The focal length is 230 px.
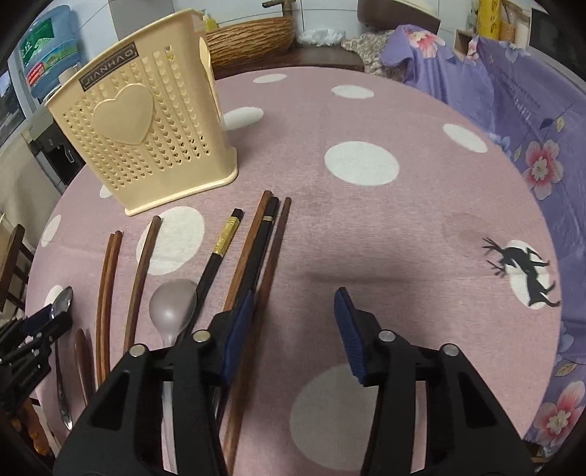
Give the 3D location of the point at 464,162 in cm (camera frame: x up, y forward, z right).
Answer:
(8.3, 18.9, 19.2)

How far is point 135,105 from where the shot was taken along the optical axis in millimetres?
109

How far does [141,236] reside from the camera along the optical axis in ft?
0.566

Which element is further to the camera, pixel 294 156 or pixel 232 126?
pixel 232 126

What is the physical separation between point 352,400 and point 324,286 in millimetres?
71

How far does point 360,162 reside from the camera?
0.639ft

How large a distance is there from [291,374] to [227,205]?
0.134 meters

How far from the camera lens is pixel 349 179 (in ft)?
0.598

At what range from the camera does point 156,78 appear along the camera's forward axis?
0.328ft

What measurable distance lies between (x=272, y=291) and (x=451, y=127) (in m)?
0.314

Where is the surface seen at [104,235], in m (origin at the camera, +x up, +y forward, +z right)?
(0.001, 0.181, -0.207)

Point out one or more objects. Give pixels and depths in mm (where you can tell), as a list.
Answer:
- purple flowered cloth [531, 121]
- grey spoon [172, 304]: 121 mm

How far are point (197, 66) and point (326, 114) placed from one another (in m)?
0.187

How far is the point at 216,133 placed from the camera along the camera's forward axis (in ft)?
0.517

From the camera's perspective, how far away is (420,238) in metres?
0.144

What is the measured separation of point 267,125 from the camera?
9.88 inches

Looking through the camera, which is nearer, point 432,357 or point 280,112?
point 432,357

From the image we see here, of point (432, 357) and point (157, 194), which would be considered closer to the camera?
point (432, 357)
